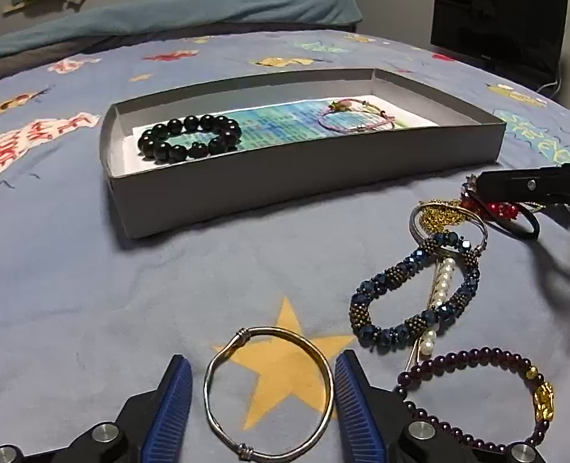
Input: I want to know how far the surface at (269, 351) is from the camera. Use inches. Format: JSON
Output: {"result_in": 4.9}
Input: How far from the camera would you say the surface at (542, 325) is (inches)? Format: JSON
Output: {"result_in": 5.3}
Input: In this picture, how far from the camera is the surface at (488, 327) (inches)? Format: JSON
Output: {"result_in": 5.4}
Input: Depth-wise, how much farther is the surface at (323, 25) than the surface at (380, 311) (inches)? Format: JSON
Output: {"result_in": 40.7}
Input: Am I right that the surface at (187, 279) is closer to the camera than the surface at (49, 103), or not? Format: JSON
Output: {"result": true}
